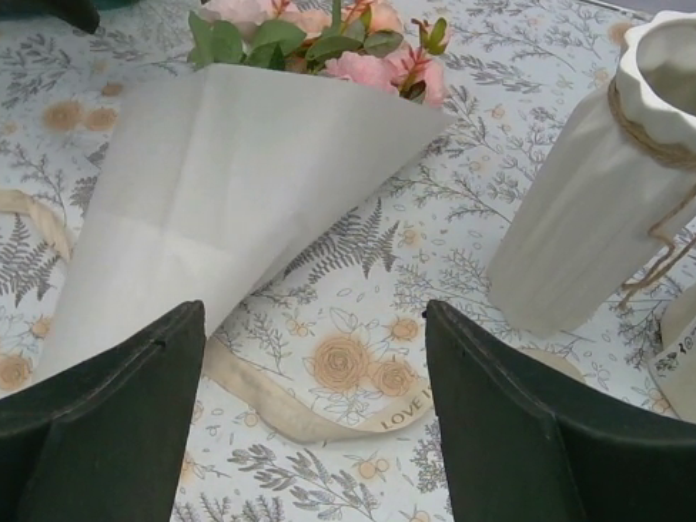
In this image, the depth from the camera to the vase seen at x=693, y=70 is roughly 26.2 centimeters.
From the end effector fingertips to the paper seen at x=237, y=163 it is 25.1 centimeters.
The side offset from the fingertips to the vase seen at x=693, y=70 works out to 17.8 centimeters to the right.
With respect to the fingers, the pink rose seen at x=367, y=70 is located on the right.
